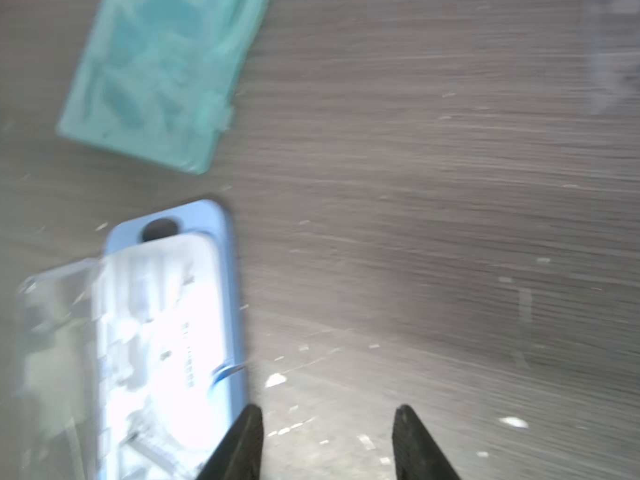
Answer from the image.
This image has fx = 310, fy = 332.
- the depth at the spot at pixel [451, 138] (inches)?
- 7.4 in
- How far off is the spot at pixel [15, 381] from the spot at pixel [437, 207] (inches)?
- 15.0 in
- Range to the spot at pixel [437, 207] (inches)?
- 7.3 in
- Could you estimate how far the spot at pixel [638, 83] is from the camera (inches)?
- 6.2 in
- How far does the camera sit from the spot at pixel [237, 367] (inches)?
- 8.2 in
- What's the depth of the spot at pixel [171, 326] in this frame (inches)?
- 8.6 in
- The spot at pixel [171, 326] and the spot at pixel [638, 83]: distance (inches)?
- 12.1 in
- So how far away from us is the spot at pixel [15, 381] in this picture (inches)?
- 11.5 in
